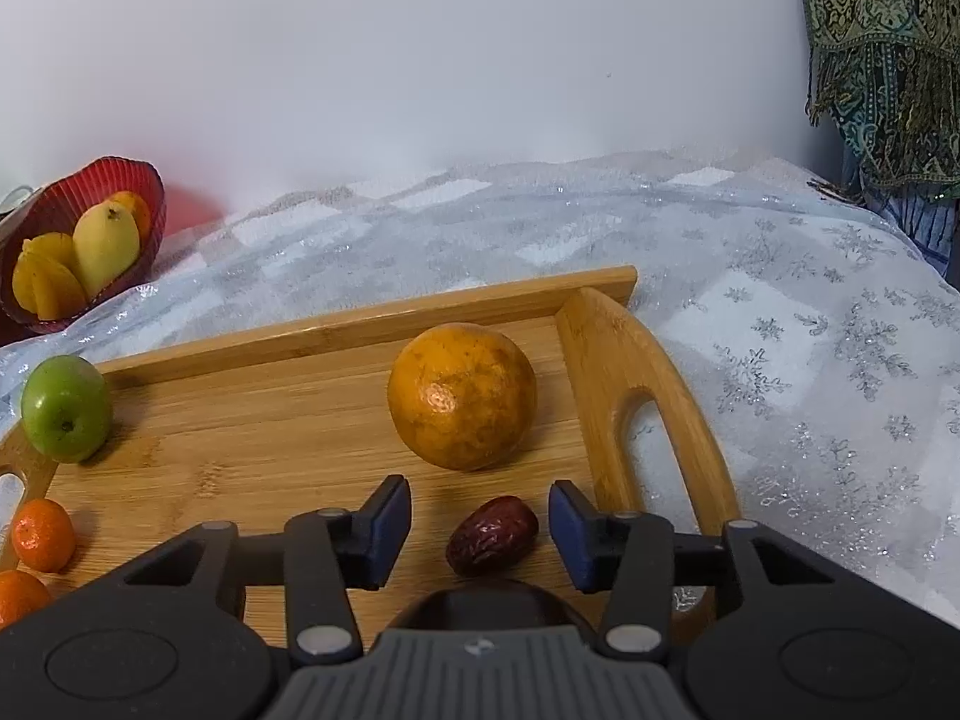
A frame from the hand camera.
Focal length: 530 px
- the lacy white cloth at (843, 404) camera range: 200 millimetres.
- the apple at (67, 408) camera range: 212 millimetres.
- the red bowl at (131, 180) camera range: 453 millimetres.
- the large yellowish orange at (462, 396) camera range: 172 millimetres.
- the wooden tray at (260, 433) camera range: 233 millimetres.
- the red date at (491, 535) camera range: 158 millimetres.
